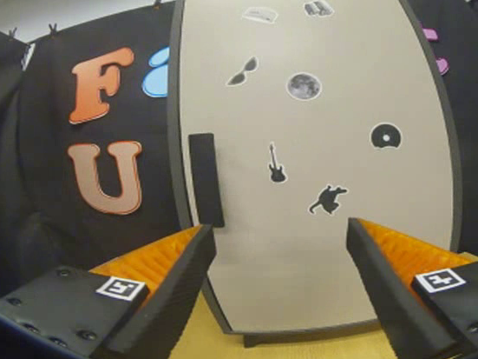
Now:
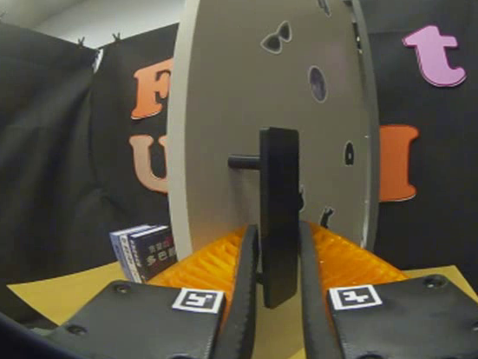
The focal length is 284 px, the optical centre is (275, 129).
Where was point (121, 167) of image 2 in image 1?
[60, 185]
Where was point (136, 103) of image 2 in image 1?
[76, 105]
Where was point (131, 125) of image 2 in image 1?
[70, 132]
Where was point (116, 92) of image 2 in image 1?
[49, 93]
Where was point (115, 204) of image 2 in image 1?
[61, 231]
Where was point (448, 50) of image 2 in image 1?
[431, 43]
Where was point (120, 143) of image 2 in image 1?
[56, 155]
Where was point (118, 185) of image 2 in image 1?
[59, 208]
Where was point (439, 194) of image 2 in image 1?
hidden
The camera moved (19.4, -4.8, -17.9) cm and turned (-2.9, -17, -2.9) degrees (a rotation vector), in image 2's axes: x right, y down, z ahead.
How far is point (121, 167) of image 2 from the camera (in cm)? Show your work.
Same point in image 1: (60, 185)
Lens distortion: too large to triangulate
Depth ≈ 116.4 cm
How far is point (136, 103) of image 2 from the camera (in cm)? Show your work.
Same point in image 1: (76, 105)
Lens distortion: too large to triangulate
Depth ≈ 117.8 cm
